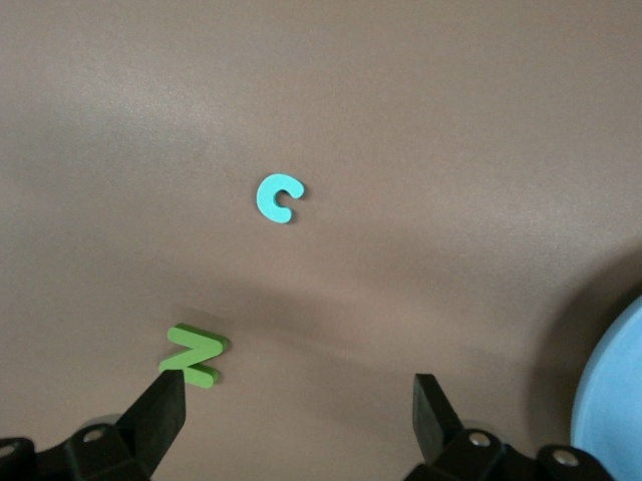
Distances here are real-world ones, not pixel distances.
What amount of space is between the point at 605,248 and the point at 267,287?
18.2 cm

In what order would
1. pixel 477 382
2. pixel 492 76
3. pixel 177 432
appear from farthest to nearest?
pixel 477 382 > pixel 492 76 > pixel 177 432

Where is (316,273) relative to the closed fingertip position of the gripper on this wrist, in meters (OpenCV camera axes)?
(0.006, -0.047, 0.048)

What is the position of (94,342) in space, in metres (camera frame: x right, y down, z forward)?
(-0.133, 0.057, 0.224)

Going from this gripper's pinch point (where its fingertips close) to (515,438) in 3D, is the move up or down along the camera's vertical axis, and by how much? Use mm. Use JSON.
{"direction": "down", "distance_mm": 49}

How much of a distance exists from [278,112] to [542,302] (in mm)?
174

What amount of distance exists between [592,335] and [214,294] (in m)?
0.209

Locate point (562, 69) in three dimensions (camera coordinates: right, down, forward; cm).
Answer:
(11.9, -8.8, 19.3)

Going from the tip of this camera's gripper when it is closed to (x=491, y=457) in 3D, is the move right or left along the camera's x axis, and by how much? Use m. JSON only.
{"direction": "right", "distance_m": 0.052}

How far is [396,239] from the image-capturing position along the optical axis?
0.208 meters

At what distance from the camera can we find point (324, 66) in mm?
198

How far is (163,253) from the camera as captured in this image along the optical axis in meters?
0.215

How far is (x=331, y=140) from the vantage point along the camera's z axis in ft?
0.665

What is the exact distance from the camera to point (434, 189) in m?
0.204

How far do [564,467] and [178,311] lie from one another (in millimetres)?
190

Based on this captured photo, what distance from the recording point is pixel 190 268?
0.707 ft

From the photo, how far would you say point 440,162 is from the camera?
0.202 m

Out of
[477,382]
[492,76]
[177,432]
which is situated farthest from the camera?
[477,382]

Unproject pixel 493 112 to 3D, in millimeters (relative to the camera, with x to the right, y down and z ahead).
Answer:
(86, -68, 197)

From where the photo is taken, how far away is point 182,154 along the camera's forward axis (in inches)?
8.16

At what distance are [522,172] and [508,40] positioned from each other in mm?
66

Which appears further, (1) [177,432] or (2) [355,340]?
(2) [355,340]

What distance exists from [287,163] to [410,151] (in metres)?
0.065

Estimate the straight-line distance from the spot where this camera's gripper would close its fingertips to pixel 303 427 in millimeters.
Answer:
76

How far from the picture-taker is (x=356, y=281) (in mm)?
212

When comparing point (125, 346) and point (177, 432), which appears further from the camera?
point (125, 346)

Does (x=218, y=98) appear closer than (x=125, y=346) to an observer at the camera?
Yes
